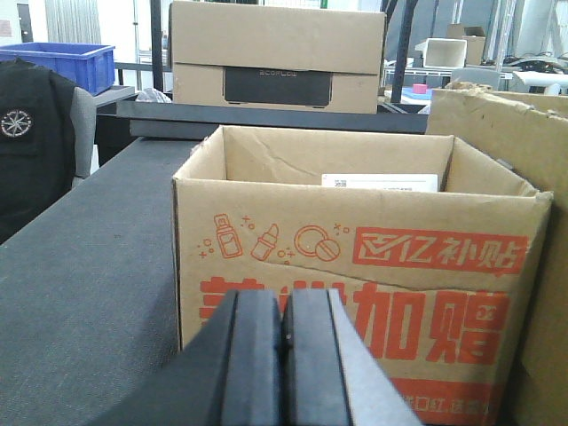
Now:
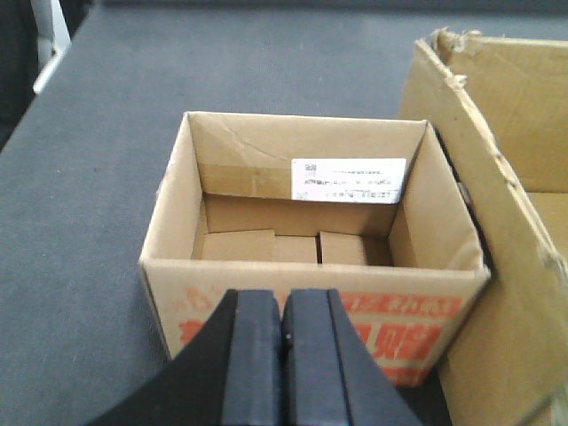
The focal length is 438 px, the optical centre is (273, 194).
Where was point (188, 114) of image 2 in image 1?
[222, 127]
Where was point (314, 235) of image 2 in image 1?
hidden
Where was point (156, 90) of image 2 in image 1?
hidden
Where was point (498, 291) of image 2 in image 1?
[566, 225]
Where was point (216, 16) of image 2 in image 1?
hidden
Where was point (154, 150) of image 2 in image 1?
hidden
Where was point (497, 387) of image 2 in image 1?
out of view
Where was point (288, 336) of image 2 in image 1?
on the gripper
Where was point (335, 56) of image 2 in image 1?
hidden
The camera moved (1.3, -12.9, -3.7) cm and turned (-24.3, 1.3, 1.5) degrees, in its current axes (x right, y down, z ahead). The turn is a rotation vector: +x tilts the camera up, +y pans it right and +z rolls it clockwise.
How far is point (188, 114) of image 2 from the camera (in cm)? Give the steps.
Same point in image 1: (222, 127)
Lens distortion: small
Corrected for the turn = (222, 127) rotated by (24.3, -1.3, -1.5) degrees = (197, -89)
Shift in y = -89 - 114 = -203 px
Pixels from centre = -89 - 194 = -283 px
Depth = (focal length · move down - pixels from centre · move ahead) / shift = (438 · (-12.9) - (-283) · (-3.7)) / (-203) = (-5650.2 - 1047.1) / (-203) = -6697.3 / (-203) = 33.0 cm
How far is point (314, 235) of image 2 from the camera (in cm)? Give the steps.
Same point in image 1: hidden, so can't triangulate
Depth ≈ 38.4 cm
